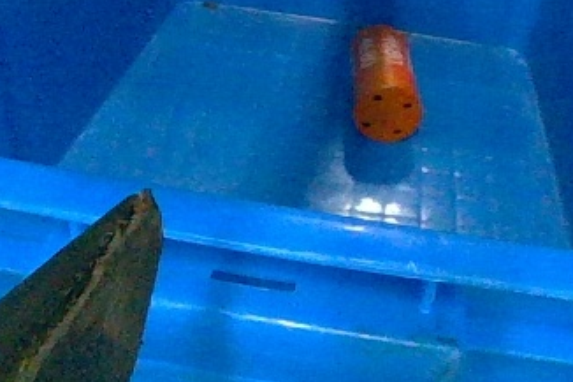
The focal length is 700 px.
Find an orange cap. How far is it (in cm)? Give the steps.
Position in the image: (389, 104)
Endpoints: (355, 84), (416, 82)
Size in pixels = √((416 − 355)² + (84 − 82)²) = 61 px
Actual size ≈ 4.0 cm
Depth = focal length × actual size ÷ size in pixels = 700 × 4.0 ÷ 61 = 45.9 cm
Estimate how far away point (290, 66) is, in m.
0.529
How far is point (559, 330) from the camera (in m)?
0.164
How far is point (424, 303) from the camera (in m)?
0.163
